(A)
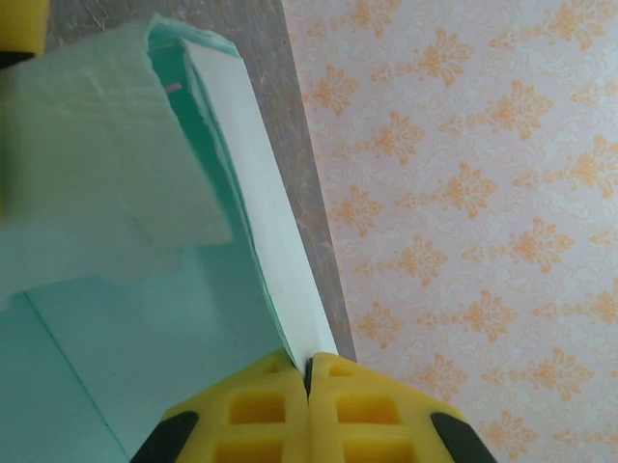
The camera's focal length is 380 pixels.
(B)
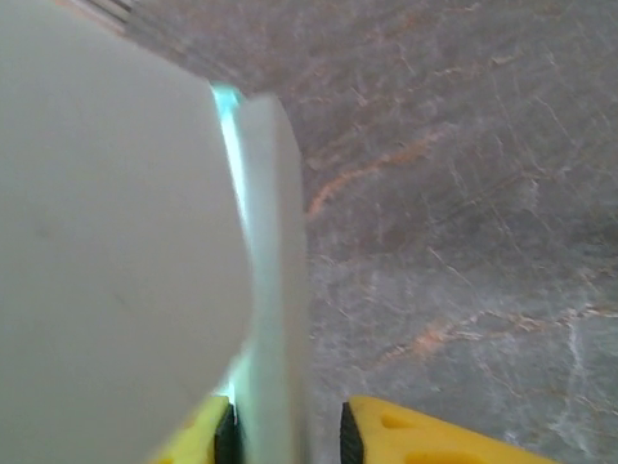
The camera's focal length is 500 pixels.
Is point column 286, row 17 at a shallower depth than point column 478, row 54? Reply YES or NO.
NO

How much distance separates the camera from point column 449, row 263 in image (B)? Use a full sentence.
In camera coordinates, point column 449, row 263 in image (B) has a depth of 9.3 inches.

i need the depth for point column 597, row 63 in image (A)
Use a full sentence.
The estimated depth of point column 597, row 63 in image (A) from the camera is 14.0 inches.

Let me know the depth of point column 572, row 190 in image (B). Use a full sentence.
Point column 572, row 190 in image (B) is at a depth of 8.2 inches.

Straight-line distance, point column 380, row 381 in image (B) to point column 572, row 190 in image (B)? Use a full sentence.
Measured point to point, point column 380, row 381 in image (B) and point column 572, row 190 in image (B) are 4.7 inches apart.

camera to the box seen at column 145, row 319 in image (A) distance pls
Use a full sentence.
The z-distance from the camera to the box seen at column 145, row 319 in image (A) is 5.3 inches.

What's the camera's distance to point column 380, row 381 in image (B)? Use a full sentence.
The photo places point column 380, row 381 in image (B) at a depth of 9.6 inches.

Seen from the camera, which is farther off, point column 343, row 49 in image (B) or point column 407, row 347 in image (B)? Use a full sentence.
Between point column 343, row 49 in image (B) and point column 407, row 347 in image (B), the one lying at greater depth is point column 343, row 49 in image (B).

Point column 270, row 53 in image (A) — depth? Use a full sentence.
The distance from the camera to point column 270, row 53 in image (A) is 14.7 inches.

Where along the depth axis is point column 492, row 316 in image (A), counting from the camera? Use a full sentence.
In camera coordinates, point column 492, row 316 in image (A) has a depth of 16.5 inches.

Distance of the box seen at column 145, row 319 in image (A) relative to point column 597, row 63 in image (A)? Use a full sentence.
The distance of point column 597, row 63 in image (A) from the box seen at column 145, row 319 in image (A) is about 17.4 inches.

